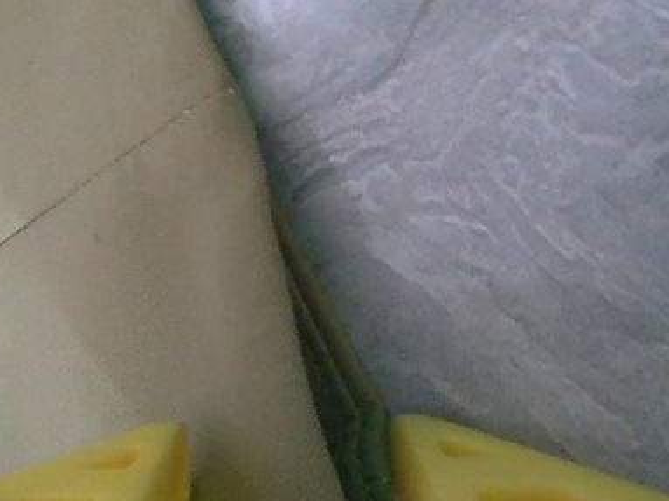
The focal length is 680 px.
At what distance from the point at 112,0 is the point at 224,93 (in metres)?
0.028

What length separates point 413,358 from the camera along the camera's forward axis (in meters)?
0.095

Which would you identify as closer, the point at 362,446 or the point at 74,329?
the point at 362,446

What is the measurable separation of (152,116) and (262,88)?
20 mm

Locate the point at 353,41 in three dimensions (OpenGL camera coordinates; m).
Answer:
(0.003, 0.029, -0.093)

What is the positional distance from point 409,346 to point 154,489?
1.50 inches

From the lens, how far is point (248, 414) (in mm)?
105

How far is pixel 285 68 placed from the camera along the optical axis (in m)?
0.099

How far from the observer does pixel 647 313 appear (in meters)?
0.080

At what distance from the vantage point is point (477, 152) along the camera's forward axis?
87 millimetres

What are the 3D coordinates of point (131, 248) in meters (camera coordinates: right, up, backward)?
(-0.034, 0.000, -0.114)

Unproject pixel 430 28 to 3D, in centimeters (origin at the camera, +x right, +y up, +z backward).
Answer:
(1.2, 2.9, -8.8)

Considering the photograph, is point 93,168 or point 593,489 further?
point 93,168

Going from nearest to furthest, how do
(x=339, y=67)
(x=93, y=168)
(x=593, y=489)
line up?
(x=593, y=489) < (x=339, y=67) < (x=93, y=168)

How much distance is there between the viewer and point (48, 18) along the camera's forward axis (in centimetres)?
11.6

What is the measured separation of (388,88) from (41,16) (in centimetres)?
6.9

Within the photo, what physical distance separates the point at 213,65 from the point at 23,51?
0.043 metres

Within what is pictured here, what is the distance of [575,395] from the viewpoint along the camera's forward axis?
0.085m

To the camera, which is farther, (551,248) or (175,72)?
(175,72)

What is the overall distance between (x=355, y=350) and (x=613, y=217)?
39 millimetres

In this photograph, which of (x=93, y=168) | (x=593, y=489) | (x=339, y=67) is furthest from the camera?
(x=93, y=168)

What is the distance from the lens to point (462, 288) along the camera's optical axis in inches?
3.56

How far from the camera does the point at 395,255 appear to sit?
95 mm
